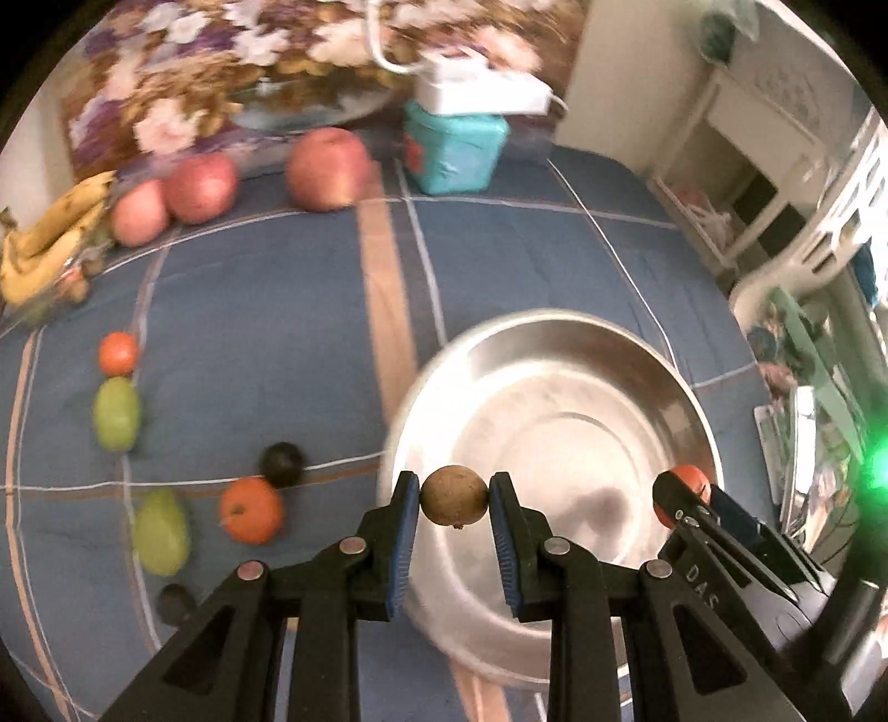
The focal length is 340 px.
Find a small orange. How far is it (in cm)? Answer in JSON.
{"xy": [251, 507], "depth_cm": 14.2}
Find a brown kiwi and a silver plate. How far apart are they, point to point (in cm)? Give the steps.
Brown kiwi: at (454, 495), depth ≈ 11.4 cm
Silver plate: at (556, 399), depth ≈ 22.3 cm
Difference across the image ≈ 7.7 cm
Depth difference = 22.3 − 11.4 = 10.9 cm
Straight-line distance = √(difference across the image² + depth difference²) = √(7.7² + 10.9²) = 13.3 cm
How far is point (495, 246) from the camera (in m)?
0.27
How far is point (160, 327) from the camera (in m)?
0.19
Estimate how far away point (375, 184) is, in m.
0.29
